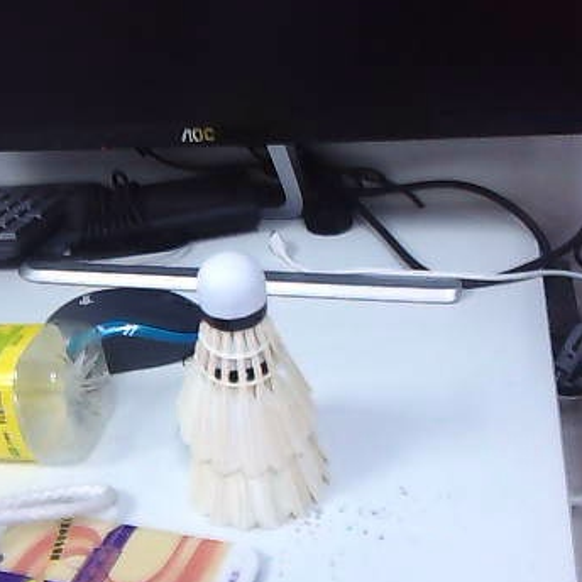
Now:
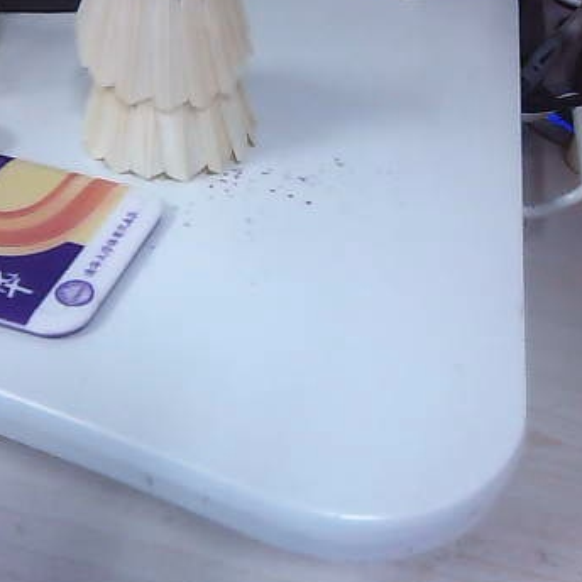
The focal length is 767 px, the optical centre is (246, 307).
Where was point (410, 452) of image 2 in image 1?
out of view
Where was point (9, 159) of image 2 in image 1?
[133, 529]
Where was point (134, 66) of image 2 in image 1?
[225, 446]
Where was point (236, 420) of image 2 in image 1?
out of view
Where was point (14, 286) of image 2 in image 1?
out of view
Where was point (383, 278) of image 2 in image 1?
out of view
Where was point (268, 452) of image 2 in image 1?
out of view
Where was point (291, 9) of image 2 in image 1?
[347, 331]
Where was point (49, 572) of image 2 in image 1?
out of view
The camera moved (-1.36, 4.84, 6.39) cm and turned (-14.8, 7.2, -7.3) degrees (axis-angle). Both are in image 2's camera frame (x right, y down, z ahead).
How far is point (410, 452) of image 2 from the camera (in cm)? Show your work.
Same point in image 1: out of view, so can't triangulate
Estimated depth: about 18.3 cm
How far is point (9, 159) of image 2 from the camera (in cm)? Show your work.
Same point in image 1: (133, 529)
Lens distortion: small
Corrected for the turn = (133, 529) rotated by (14.8, -7.2, 7.3) degrees = (23, 307)
Parallax in y = 307 - 159 = 148 px
Pixels from centre = 307 - 307 = 0 px
Depth = (focal length * move down - pixels from centre * move ahead) / parallax = (767 * 4.84 - 0 * 6.39) / 148 = (3712.28 - 0) / 148 = 3712.28 / 148 = 25.1 cm
